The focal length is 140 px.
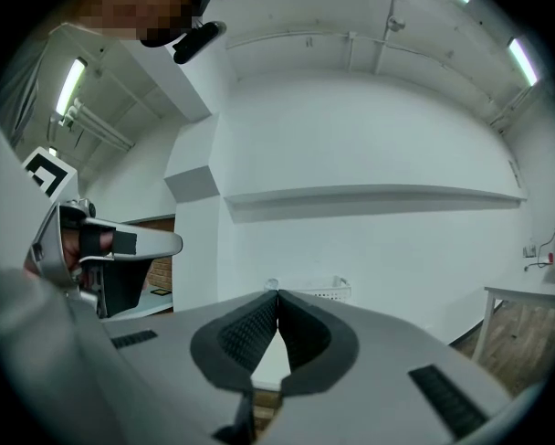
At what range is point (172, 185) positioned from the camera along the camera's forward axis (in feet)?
2.68

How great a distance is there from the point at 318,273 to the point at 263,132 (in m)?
1.05

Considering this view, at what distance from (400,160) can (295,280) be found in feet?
3.42

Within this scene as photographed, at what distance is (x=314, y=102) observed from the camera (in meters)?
0.89

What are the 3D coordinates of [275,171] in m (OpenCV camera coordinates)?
(-0.014, -0.316, 0.822)

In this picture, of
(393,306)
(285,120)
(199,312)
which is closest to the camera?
(199,312)

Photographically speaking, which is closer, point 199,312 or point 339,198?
point 199,312

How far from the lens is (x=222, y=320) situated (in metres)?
0.06

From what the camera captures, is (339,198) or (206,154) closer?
(206,154)

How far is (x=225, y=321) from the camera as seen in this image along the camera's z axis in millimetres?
61

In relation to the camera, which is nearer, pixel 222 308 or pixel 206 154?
pixel 222 308

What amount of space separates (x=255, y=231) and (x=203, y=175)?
0.49m

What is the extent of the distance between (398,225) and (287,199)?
0.79 m

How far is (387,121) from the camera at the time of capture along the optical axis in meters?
0.74

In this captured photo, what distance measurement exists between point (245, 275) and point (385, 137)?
137.4 cm

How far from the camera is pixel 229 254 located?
34.91 inches

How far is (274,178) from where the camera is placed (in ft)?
2.67

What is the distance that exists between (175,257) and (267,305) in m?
1.02

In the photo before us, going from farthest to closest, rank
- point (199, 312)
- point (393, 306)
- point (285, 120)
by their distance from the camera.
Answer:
point (285, 120) → point (393, 306) → point (199, 312)

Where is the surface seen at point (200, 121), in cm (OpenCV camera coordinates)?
(-59.6, -77.8, 85.2)

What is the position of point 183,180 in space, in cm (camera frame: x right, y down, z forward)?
(-61.5, -27.8, 79.0)

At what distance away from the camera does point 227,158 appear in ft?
3.02

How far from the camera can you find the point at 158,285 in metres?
1.00
